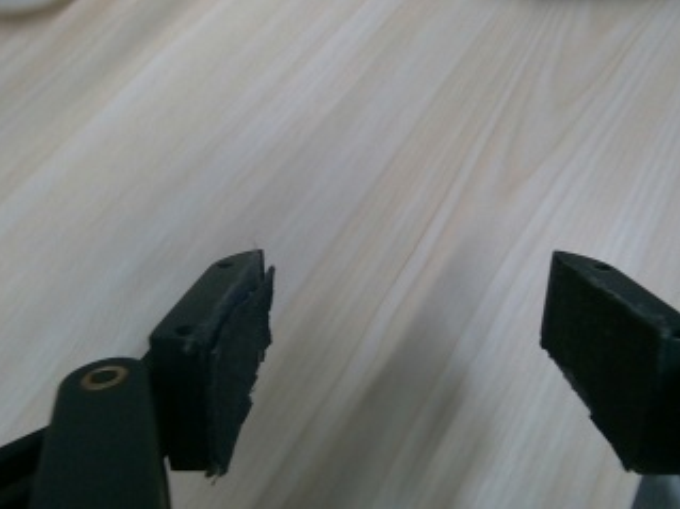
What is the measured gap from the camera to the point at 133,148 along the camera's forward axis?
142 mm

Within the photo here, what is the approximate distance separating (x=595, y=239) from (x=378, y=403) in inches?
3.25

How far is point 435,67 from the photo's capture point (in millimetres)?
154

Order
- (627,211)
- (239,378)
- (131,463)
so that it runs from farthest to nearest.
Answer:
(627,211) → (239,378) → (131,463)

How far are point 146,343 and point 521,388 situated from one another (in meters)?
0.102

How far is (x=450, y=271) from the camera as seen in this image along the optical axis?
133 mm

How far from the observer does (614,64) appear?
157 mm

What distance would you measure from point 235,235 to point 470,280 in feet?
0.226

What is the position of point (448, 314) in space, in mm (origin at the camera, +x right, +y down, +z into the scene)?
(31, 17, 129)

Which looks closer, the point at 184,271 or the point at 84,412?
the point at 84,412

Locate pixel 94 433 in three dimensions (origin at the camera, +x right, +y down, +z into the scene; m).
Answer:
(-0.027, 0.020, 0.053)

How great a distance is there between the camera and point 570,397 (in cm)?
12.3

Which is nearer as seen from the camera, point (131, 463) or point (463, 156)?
point (131, 463)

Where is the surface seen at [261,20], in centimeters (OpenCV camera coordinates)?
(-2.7, -7.9, 15.8)

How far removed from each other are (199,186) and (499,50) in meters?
0.111

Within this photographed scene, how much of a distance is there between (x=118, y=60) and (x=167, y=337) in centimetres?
12.3

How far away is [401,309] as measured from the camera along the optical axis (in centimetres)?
12.9

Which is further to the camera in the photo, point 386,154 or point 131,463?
point 386,154

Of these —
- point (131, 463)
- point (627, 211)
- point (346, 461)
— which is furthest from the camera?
point (627, 211)

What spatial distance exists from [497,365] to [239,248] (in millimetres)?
79

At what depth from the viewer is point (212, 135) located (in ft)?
0.473

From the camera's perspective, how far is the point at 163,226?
0.135 meters

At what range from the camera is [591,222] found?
139mm
